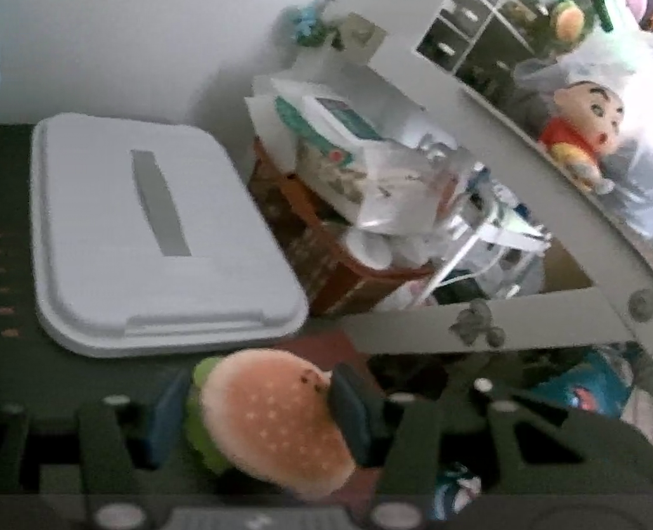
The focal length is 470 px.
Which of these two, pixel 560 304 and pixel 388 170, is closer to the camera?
pixel 560 304

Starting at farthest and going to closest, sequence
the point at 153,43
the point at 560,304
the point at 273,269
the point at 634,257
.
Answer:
the point at 153,43 > the point at 273,269 > the point at 560,304 > the point at 634,257

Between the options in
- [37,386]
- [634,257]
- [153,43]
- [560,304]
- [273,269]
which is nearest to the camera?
[37,386]

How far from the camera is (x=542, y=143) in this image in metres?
0.374

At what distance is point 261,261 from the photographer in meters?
0.363

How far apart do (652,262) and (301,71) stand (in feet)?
1.372

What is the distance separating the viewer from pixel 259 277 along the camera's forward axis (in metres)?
0.348

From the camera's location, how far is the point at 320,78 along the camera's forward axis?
508mm

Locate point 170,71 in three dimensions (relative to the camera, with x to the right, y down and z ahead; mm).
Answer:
(-165, -212, 456)

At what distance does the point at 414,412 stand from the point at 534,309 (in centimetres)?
27.5

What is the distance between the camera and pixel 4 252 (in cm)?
26.6

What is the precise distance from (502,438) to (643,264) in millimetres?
262

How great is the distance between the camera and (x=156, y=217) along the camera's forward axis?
0.337 m

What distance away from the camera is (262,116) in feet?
1.509

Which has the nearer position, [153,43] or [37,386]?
[37,386]

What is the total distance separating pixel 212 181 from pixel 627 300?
0.356 meters

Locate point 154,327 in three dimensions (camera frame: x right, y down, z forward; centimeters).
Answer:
(-10.7, 3.9, 27.5)

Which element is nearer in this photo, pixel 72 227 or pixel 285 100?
pixel 72 227

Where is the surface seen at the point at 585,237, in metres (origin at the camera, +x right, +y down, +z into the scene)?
(0.185, -0.019, 0.294)

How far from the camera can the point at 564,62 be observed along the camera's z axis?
417 millimetres

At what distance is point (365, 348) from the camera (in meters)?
0.437

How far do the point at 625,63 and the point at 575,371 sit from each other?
19.53 inches

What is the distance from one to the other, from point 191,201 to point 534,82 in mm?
373
